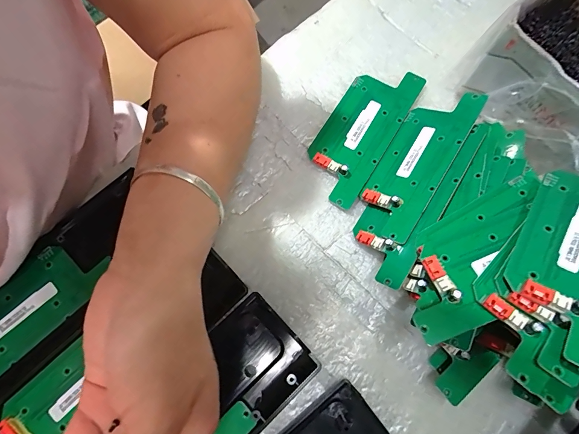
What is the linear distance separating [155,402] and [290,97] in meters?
0.245

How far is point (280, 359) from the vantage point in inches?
9.45

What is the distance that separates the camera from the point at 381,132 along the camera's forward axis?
28.6cm

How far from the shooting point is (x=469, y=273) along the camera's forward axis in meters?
0.207

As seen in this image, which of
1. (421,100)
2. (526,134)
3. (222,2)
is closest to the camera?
(222,2)

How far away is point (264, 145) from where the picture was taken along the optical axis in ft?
0.944

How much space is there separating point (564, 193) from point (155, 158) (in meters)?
0.251

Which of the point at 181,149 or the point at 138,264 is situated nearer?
the point at 138,264

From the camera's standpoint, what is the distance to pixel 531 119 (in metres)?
0.254

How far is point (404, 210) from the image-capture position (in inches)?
9.83

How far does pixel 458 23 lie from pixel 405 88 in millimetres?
91

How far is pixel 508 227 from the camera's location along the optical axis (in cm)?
21.6

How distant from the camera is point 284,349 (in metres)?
0.241

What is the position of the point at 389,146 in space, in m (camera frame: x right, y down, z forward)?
(0.082, -0.057, 0.279)

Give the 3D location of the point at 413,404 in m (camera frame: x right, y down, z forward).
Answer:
(0.086, 0.129, 0.237)

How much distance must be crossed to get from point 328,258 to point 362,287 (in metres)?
0.033

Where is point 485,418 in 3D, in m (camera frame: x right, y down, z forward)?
(0.135, 0.138, 0.236)

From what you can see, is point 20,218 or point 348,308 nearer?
point 20,218

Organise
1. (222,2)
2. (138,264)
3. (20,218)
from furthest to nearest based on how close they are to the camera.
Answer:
(222,2) > (20,218) > (138,264)

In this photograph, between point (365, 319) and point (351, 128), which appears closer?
point (365, 319)

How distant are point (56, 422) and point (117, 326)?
0.449 ft

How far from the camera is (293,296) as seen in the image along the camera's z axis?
25.3 cm

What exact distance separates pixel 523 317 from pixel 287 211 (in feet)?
0.540
